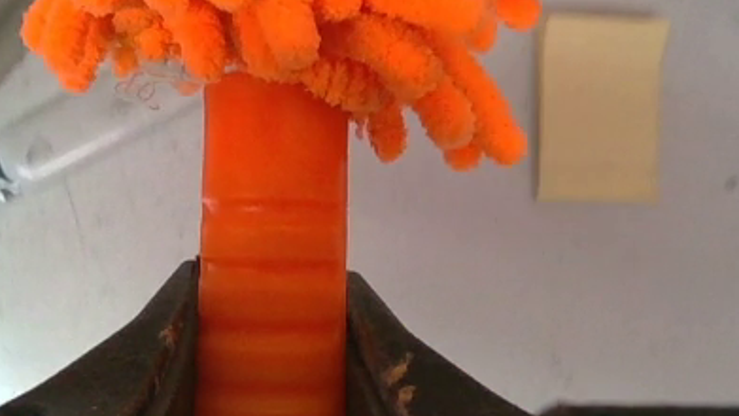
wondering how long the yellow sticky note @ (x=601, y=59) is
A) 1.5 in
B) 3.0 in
B
